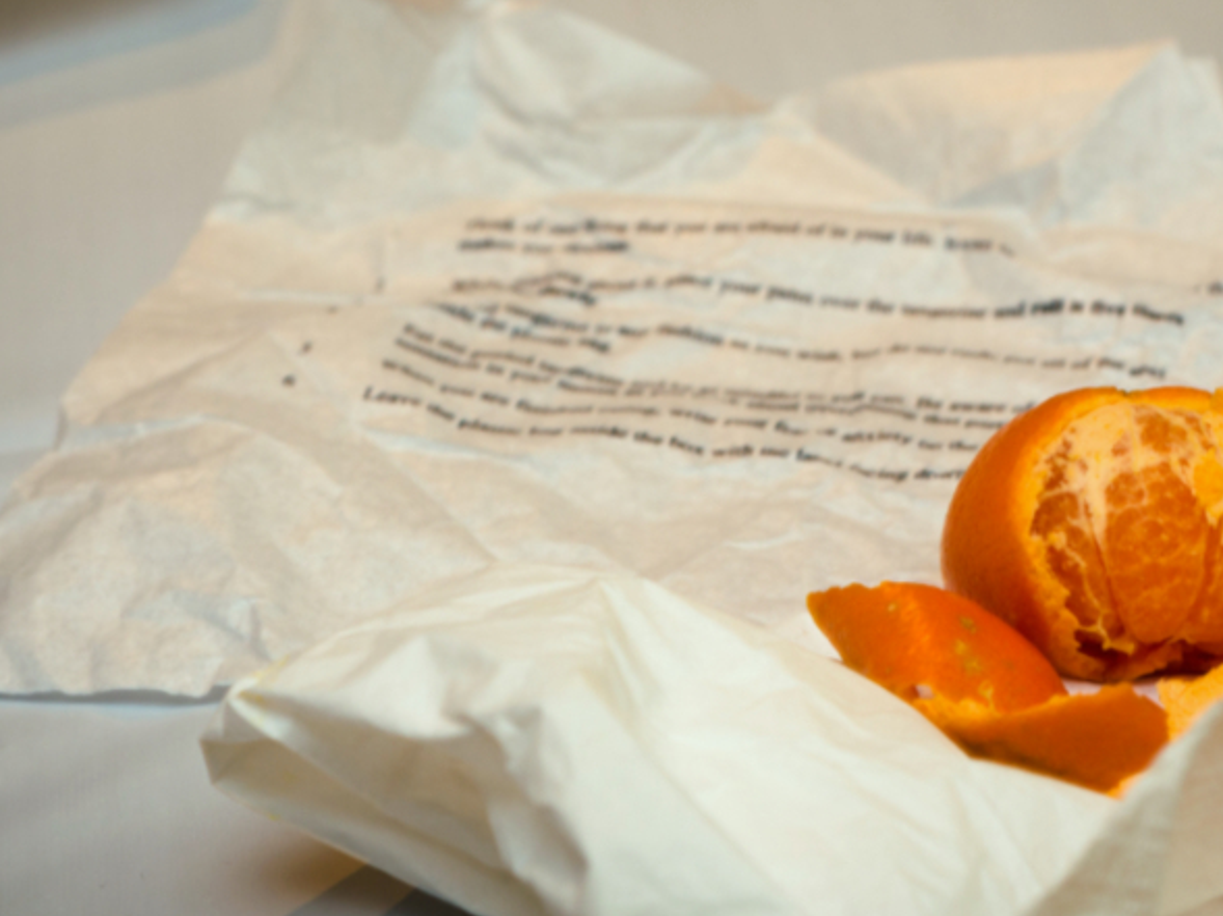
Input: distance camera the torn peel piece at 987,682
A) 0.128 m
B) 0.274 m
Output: B) 0.274 m
